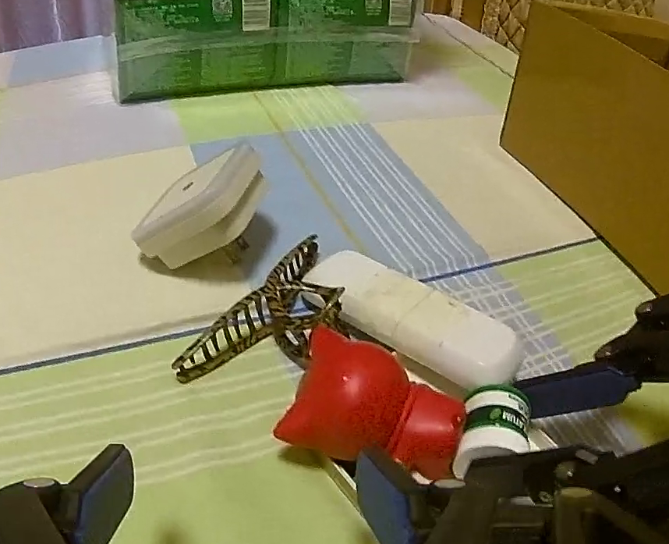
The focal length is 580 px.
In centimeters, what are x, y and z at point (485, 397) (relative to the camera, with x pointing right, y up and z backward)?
(6.2, -4.9, -22.6)

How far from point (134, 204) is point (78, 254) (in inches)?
2.13

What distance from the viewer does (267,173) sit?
1.257ft

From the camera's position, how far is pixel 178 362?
0.801 feet

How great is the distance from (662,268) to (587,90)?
127 mm

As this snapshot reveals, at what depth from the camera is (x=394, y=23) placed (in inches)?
19.07

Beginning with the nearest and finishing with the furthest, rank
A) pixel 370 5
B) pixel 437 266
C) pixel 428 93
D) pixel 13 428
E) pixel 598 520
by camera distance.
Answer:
pixel 598 520 < pixel 13 428 < pixel 437 266 < pixel 370 5 < pixel 428 93

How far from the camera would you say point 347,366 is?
0.700ft

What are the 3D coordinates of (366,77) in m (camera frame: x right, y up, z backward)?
(0.032, 0.177, -0.511)

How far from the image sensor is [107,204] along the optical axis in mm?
339

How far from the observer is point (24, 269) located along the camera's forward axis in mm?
286

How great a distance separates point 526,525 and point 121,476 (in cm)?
9.2

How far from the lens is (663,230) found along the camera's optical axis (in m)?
0.327

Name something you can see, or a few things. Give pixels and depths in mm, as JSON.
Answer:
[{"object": "checked cloth", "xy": [28, 211], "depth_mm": 324}]

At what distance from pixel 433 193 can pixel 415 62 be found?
25.3 cm

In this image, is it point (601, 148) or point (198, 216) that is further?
point (601, 148)

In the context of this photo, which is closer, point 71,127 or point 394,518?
point 394,518

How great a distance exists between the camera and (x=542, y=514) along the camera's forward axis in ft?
0.303
